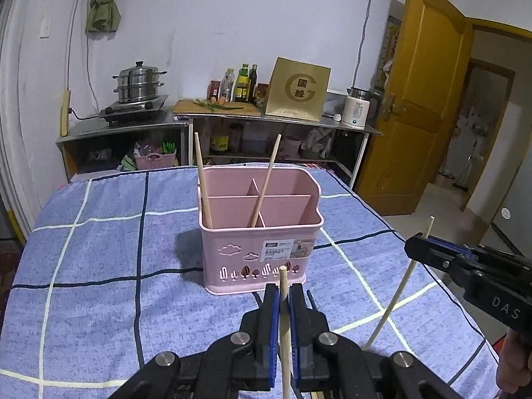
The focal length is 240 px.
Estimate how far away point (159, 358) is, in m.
0.065
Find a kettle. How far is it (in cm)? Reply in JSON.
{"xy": [357, 109], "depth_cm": 122.2}
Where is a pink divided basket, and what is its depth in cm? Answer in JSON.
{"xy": [260, 243], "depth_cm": 28.1}
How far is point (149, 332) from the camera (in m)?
0.240
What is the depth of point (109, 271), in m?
0.292
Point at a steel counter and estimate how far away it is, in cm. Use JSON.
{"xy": [275, 120], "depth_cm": 112.0}
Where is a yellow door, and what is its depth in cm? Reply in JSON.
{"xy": [418, 89], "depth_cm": 129.6}
